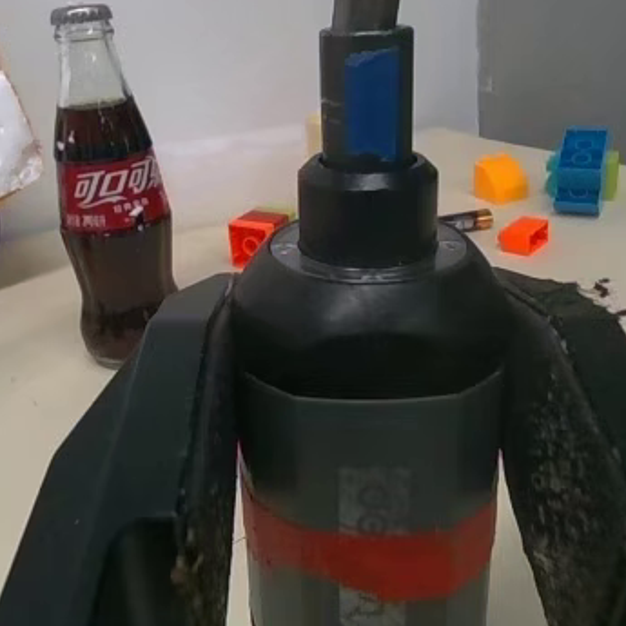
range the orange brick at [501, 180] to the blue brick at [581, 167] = 0.063 m
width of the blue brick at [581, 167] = 0.033 m
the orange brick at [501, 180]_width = 0.040 m
